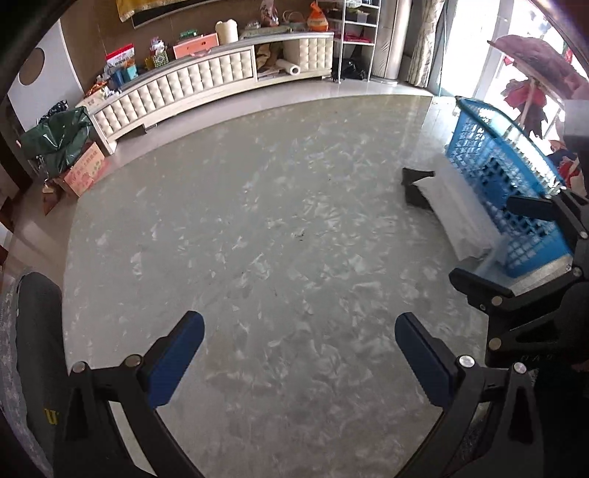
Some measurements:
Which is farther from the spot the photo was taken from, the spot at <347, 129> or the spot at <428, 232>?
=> That would be the spot at <347, 129>.
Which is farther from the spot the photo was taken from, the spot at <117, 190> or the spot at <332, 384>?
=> That would be the spot at <117, 190>.
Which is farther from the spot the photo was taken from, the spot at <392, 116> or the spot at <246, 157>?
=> That would be the spot at <392, 116>.
